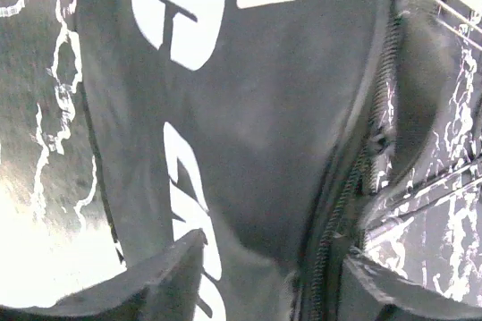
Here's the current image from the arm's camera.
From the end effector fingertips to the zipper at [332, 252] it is 3.8 cm.
